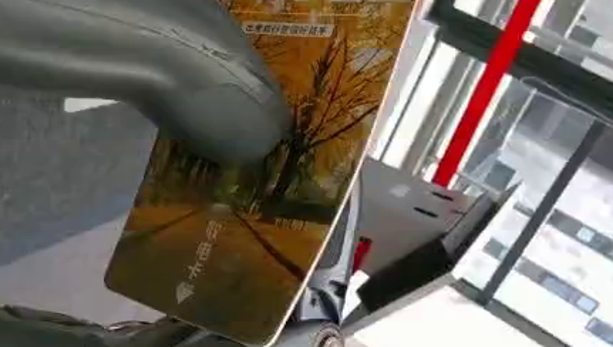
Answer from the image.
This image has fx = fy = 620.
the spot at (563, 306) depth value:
3567 mm
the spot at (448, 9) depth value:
3207 mm
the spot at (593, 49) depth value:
3310 mm
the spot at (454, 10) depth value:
3201 mm
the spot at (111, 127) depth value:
1699 mm
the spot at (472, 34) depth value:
3185 mm
